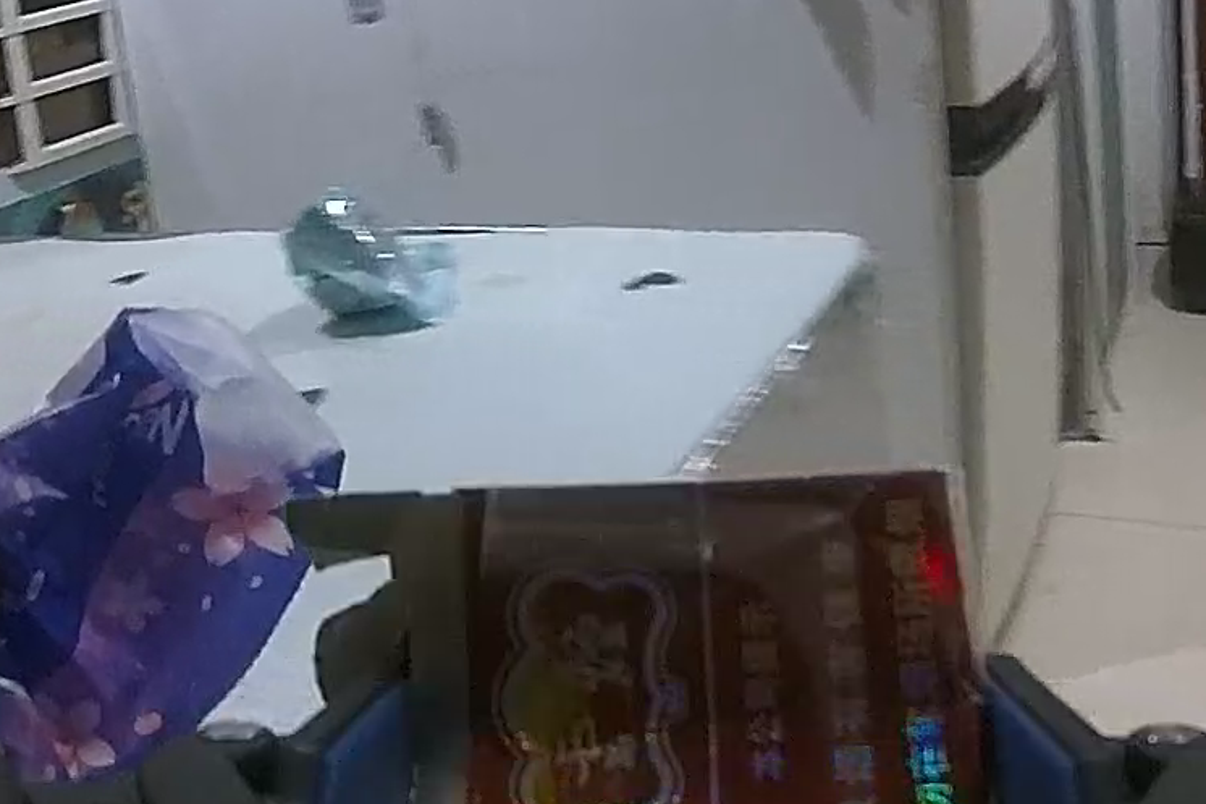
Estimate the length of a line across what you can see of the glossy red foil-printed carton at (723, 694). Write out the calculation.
Physical span ≈ 5.2 cm
Opposite edges: (469, 703), (978, 686)
Apparent span = sqrt((978 - 469)^2 + (703 - 686)^2) = 509 px
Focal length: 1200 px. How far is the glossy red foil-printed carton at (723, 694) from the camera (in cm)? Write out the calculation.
Distance = focal length * physical span / apparent span = 1200 * 5.2 / 509 = 12.3 cm
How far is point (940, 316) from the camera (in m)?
1.24
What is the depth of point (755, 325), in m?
0.55
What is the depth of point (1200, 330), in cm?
237.5
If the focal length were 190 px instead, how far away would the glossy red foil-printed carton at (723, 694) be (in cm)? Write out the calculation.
Distance = focal length * physical span / apparent span = 190 * 5.2 / 509 = 1.9 cm
